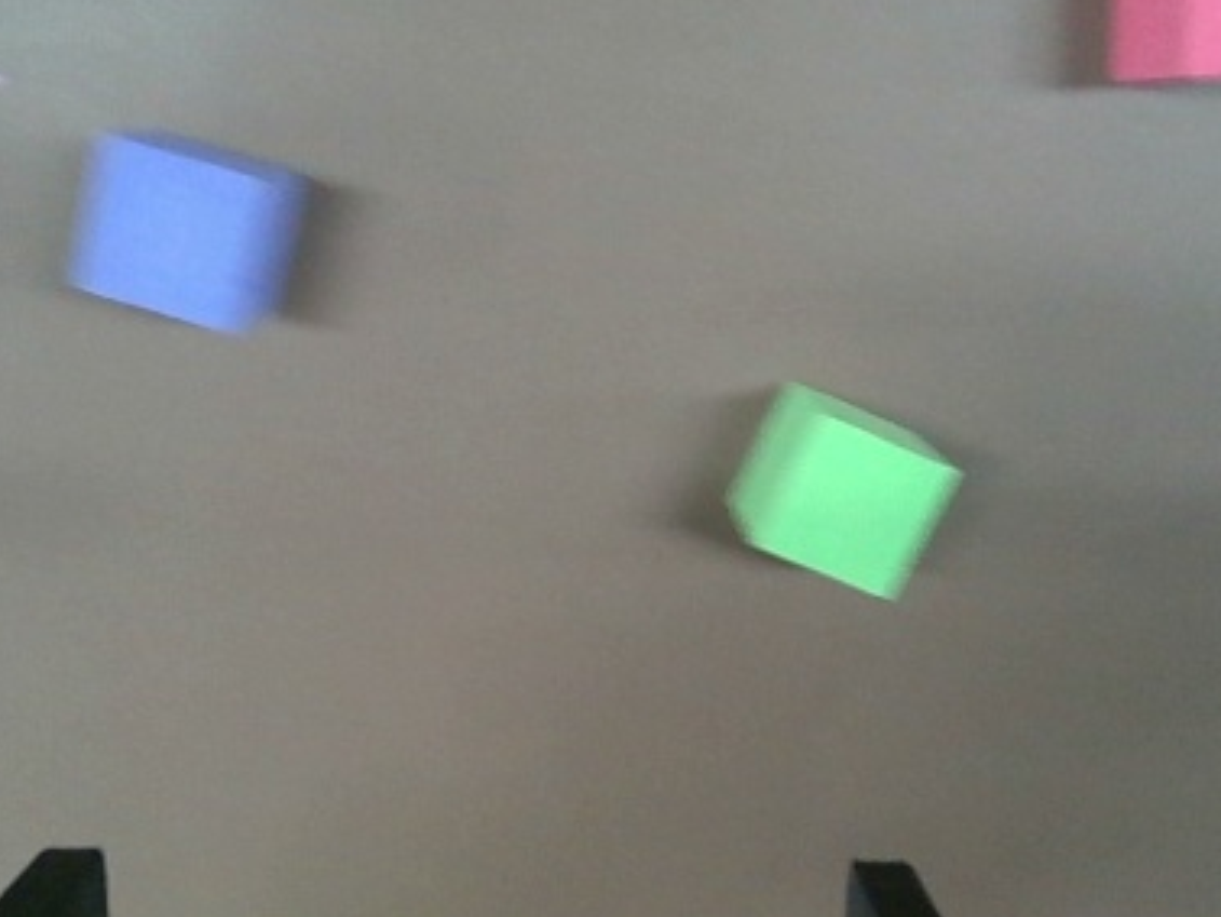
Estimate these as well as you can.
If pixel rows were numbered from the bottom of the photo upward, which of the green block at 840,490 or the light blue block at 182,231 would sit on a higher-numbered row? the light blue block
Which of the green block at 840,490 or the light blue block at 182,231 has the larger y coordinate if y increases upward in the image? the light blue block
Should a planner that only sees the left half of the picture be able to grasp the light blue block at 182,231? yes
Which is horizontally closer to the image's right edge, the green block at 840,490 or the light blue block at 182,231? the green block
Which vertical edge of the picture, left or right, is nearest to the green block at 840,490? right
